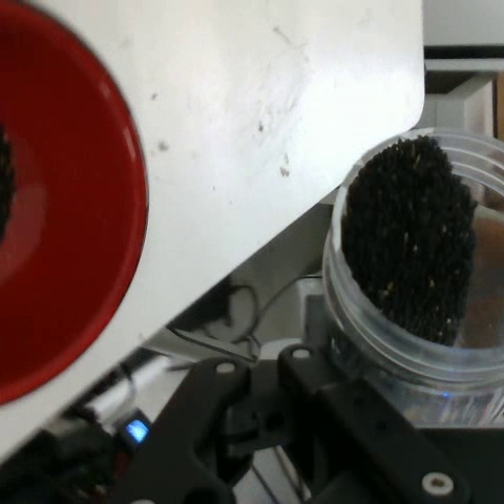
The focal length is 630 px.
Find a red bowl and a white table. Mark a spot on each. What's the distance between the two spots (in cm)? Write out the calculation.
Red bowl: at (83, 240), depth ≈ 30.2 cm
White table: at (277, 116), depth ≈ 48.0 cm
Difference in the image plane ≈ 12.6 cm
Depth difference = 48.0 - 30.2 = 17.8 cm
Total distance = sqrt(difference in the image plane^2 + depth difference^2) = sqrt(12.6^2 + 17.8^2) = 21.8 cm
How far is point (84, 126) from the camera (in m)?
0.286
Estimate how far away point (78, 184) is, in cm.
30.0
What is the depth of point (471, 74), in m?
1.210
